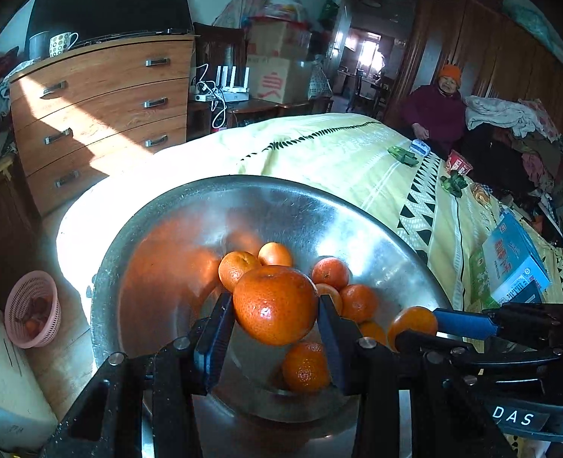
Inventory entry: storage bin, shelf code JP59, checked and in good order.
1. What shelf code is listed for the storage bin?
The shelf code listed is JP59.
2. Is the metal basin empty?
No, there are several orange fruits in it.
3. Of the two, the surface at (461, 256) and the wide metal basin located at (241, 200), which one is farther back?
The surface at (461, 256).
4. I want the one farther from the camera, the surface at (306, 159) or the surface at (358, 267).
The surface at (306, 159).
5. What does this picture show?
A black gripper holds an orange citrus fruit above a shiny metal basin with more of the same fruit inside.
6. In this photo, does the large mandarin located at (274, 305) lie less than 5 centimeters from the point the shot was taken from? True or false?
False.
7. Tell me whether the person located at (436, 111) is closer to the camera than the surface at (310, 242). True or false?
False.
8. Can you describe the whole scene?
In a cluttered indoor room, a black gripper holds an orange fruit over a large metal basin containing several others. Behind it is a surface covered with a pale patterned cloth, with a wooden chest of drawers to the left and cardboard boxes at the back. A person in an orange hat is in the background on the right.
